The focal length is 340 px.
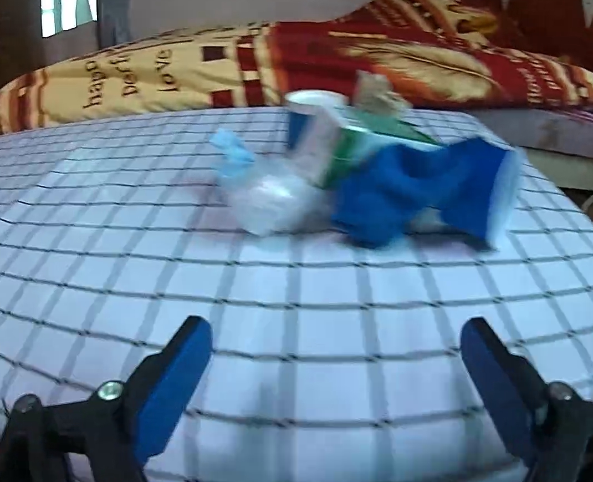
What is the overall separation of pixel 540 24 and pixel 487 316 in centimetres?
151.9

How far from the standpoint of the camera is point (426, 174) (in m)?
0.210

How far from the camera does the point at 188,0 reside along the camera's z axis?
1.587 meters

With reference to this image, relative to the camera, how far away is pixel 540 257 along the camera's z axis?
0.733 feet

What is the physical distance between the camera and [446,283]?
0.213 meters

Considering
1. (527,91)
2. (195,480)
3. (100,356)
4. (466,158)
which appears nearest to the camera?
(195,480)

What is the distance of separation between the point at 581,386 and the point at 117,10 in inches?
93.76

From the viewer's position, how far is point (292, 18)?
66.01 inches

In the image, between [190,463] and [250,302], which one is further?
[250,302]

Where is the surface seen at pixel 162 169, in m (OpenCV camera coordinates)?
(-0.158, -0.081, 0.369)

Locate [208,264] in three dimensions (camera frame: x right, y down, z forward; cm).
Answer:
(-6.3, 1.7, 23.8)

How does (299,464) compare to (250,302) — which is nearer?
(299,464)

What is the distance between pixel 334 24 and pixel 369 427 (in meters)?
1.137

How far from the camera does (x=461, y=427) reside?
0.439 ft

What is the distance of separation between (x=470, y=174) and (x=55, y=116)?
30.35 inches

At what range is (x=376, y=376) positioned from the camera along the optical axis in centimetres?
16.3

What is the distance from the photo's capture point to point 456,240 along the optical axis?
0.249 m

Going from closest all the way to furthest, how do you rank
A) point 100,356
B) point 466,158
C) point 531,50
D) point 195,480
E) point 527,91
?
1. point 195,480
2. point 100,356
3. point 466,158
4. point 527,91
5. point 531,50

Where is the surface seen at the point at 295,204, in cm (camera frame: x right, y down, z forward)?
(-0.1, -2.5, 23.6)

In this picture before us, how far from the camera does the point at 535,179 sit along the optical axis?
0.333 m

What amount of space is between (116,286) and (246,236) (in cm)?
10.8

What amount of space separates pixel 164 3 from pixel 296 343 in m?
2.203
